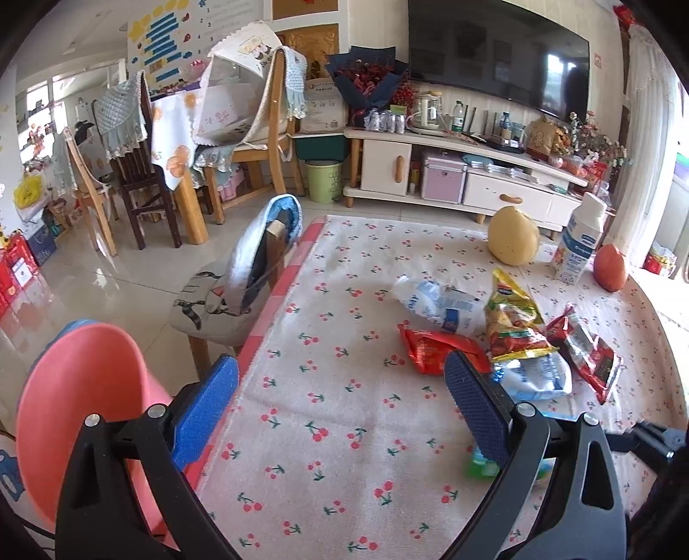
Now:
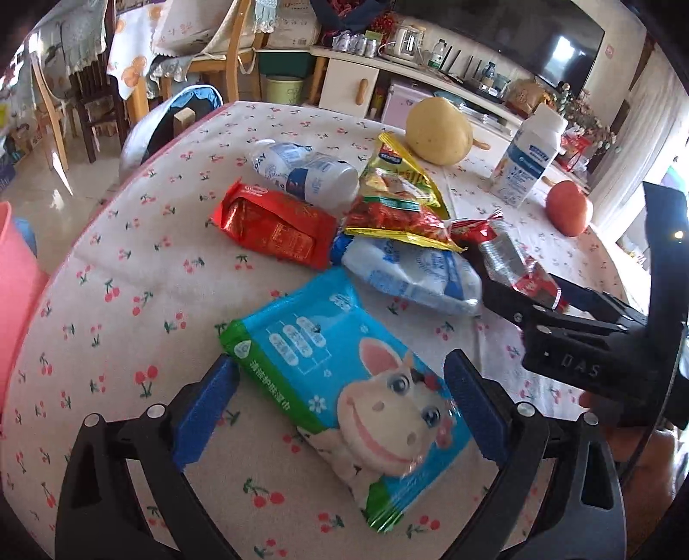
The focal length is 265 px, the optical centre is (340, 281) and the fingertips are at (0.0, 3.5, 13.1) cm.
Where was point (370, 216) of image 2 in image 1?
[506, 347]
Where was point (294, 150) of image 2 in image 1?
[433, 288]
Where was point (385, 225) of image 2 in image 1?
[514, 350]
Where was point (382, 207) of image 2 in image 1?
[511, 339]
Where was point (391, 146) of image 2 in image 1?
[503, 280]
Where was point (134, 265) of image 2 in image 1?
[332, 406]
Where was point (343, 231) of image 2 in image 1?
[492, 361]
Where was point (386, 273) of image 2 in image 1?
[525, 390]
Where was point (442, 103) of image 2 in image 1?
[517, 216]
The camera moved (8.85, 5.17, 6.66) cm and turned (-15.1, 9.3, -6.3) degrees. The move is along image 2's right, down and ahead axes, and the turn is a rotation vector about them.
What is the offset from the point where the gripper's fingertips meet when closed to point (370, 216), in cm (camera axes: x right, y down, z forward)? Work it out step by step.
In image 1: (506, 347)
Lens distortion: too large to triangulate
Estimated depth ≈ 14.0 cm
Right of the camera = (x - centre x) × depth / focal length = (370 - 340) × 14.0 / 265 = 1.6 cm
Down from the camera = (y - centre y) × depth / focal length = (216 - 281) × 14.0 / 265 = -3.4 cm
Offset = (right, down, depth) - fingertips = (1.6, -3.4, 14.0) - (0.0, 3.5, 13.1) = (1.6, -6.9, 0.9) cm
Between the fingers? no
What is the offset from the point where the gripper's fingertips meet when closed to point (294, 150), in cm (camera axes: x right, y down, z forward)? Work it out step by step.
In image 1: (433, 288)
Lens distortion: too large to triangulate
Estimated depth ≈ 18.7 cm
Right of the camera ≈ -3.6 cm
Down from the camera ≈ -10.2 cm
Offset = (right, down, depth) - fingertips = (-3.6, -10.2, 18.7) - (0.0, 3.5, 13.1) = (-3.6, -13.7, 5.6) cm
Between the fingers? no
